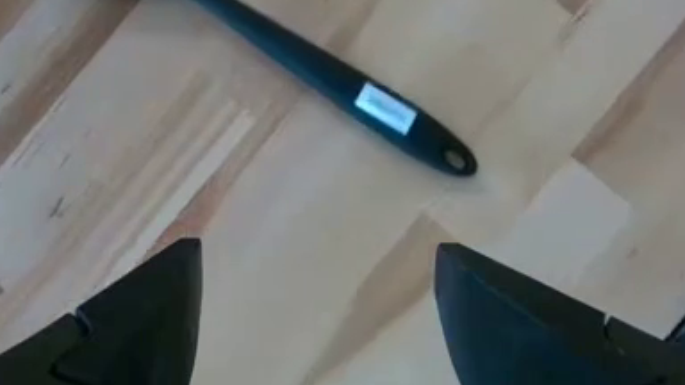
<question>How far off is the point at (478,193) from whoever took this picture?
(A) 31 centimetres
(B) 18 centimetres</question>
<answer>A</answer>
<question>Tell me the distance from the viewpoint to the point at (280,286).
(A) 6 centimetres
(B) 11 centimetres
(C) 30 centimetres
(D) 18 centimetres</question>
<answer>C</answer>
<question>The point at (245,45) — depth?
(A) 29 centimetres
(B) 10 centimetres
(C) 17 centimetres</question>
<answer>A</answer>
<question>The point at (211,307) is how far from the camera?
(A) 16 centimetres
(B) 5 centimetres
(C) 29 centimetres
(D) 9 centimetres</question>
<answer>C</answer>
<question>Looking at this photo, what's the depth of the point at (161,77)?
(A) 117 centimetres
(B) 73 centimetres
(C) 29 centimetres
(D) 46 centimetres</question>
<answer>C</answer>
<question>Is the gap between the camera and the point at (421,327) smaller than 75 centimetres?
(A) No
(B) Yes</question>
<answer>B</answer>
